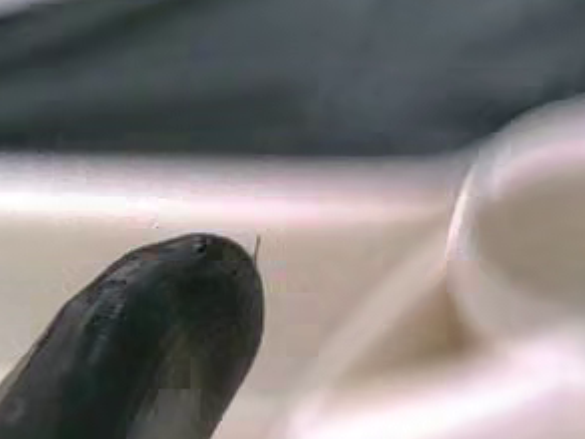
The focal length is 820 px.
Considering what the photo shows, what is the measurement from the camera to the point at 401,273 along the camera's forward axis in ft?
0.621

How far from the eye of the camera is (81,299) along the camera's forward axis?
81mm

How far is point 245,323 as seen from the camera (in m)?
0.098

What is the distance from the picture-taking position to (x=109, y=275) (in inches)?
3.39

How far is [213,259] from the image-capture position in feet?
0.306

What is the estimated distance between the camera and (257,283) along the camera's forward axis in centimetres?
10.4

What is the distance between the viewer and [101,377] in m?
0.069
